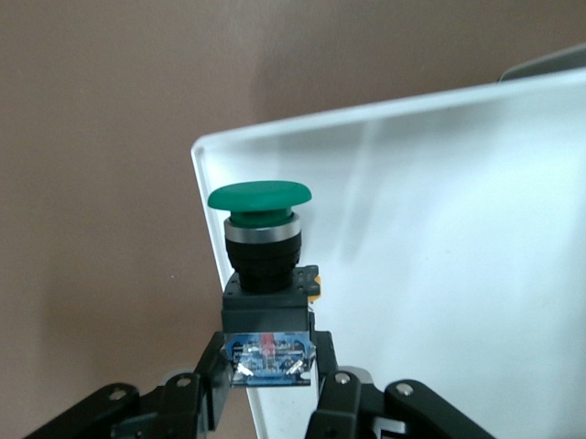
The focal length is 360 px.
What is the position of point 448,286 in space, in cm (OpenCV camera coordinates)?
(11.9, 5.1, 27.5)

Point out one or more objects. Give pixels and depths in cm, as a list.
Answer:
- drawer (439,238): 26.4 cm

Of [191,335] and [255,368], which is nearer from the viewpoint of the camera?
[255,368]

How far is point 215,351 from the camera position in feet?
0.458

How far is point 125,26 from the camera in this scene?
0.244 m

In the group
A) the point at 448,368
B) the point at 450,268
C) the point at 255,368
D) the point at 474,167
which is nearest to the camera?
the point at 255,368

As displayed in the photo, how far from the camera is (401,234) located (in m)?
0.264

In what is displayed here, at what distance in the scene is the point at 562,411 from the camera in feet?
1.001

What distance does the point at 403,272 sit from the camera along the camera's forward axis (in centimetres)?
27.3

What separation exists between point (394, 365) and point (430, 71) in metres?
0.234

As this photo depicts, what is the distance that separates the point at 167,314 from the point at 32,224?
12.7 centimetres

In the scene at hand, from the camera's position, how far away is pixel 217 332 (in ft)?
0.515

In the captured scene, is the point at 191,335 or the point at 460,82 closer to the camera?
the point at 460,82

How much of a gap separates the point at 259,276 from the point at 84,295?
0.232m

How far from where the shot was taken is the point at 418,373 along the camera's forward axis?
0.298 meters

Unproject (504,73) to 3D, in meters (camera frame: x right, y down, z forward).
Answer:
(0.150, -0.105, 0.250)

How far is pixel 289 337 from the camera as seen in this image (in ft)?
0.446

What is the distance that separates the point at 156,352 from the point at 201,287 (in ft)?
0.250
